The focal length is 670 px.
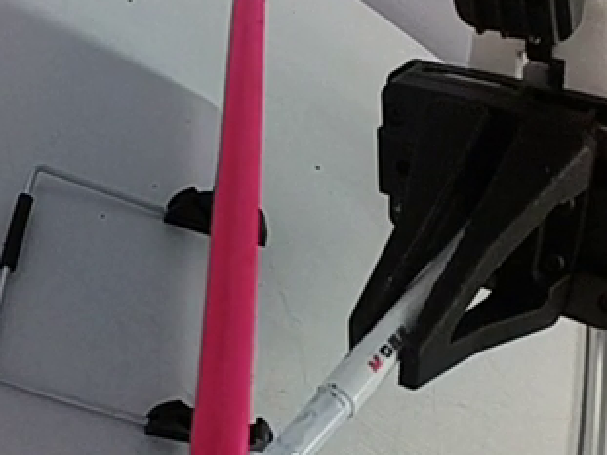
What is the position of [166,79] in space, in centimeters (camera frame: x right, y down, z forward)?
(-11.5, -12.6, 54.7)

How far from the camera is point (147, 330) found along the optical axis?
1.320ft

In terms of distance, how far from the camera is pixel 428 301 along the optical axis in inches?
6.19

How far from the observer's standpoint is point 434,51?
86.5 centimetres

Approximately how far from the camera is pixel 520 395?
541 millimetres

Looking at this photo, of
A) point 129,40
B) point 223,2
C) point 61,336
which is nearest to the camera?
point 61,336

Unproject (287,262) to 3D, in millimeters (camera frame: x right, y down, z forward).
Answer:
(-12, 26, 494)

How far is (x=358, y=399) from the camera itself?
140 millimetres

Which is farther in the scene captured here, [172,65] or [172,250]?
[172,65]

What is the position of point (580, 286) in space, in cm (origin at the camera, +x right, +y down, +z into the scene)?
(8.9, 1.9, 20.1)

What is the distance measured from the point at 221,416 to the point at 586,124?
15.0 cm

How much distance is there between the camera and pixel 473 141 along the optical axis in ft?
0.602

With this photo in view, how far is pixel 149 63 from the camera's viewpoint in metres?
0.549

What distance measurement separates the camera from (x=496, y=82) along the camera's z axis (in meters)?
0.205

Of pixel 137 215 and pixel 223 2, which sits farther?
pixel 223 2

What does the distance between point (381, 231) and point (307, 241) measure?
0.083 metres

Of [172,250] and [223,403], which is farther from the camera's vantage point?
[172,250]

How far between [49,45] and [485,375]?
0.449m

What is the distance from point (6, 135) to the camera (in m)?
0.429

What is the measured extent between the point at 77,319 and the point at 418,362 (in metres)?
0.283

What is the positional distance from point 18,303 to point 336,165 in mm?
315

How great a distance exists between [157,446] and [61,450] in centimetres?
5.6

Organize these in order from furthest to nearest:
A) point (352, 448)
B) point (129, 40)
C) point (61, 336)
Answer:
1. point (129, 40)
2. point (352, 448)
3. point (61, 336)
